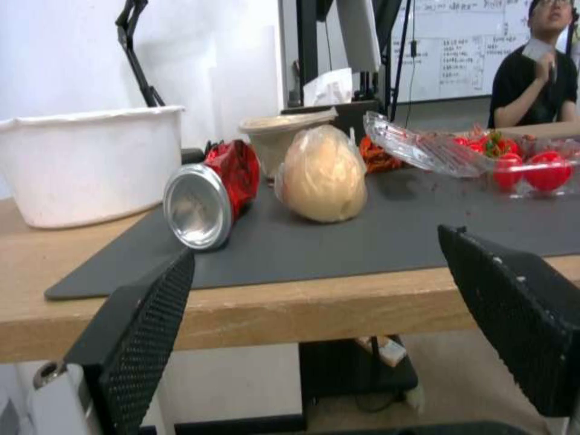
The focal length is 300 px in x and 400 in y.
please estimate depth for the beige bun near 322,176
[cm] Roughly 25.5 cm.
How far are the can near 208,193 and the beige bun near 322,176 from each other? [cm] Just about 9.6 cm.
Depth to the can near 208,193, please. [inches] The can near 208,193 sits about 8.8 in away.
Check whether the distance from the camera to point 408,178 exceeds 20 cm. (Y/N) Y.
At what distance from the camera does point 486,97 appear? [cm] That's 256.9 cm.
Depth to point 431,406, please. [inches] Close to 42.5 in.
